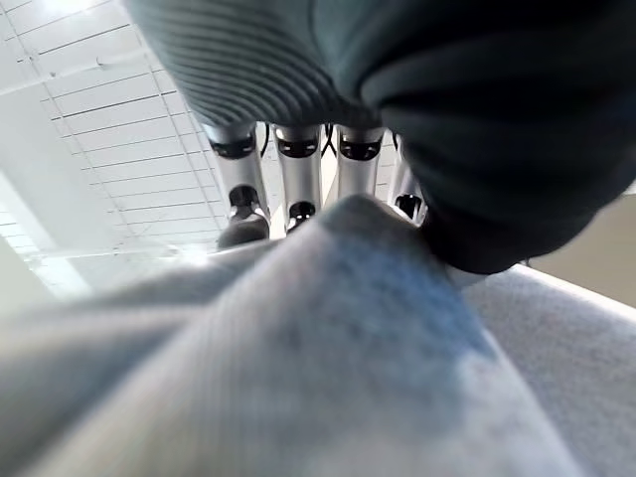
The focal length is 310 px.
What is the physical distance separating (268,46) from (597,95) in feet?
0.21

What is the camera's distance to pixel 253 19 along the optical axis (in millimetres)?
65

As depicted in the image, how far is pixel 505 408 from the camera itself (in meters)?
0.07

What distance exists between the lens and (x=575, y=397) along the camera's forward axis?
0.289ft

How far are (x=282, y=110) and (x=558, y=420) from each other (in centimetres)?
11.4

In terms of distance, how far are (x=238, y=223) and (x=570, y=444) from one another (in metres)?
0.13

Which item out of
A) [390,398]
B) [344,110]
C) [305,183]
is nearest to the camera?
[390,398]

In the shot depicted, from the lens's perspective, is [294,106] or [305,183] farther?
[305,183]

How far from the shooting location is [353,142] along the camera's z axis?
129 millimetres

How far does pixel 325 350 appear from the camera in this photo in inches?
2.93

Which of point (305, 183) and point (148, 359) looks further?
point (305, 183)

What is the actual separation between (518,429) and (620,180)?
55 millimetres

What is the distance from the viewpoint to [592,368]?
0.09 m

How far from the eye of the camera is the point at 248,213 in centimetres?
13.6

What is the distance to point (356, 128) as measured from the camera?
0.355 ft

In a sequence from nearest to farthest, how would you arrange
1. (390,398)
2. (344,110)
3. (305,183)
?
(390,398) < (344,110) < (305,183)

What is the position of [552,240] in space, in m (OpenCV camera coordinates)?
(0.055, -0.004, 0.076)

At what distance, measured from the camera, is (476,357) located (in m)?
0.08

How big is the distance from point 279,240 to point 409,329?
0.05m

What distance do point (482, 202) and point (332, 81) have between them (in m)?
0.04

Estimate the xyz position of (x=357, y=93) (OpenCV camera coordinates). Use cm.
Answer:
(0.7, -3.6, 6.9)

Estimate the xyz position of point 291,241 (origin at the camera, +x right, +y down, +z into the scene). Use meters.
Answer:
(-0.011, -0.005, 0.098)
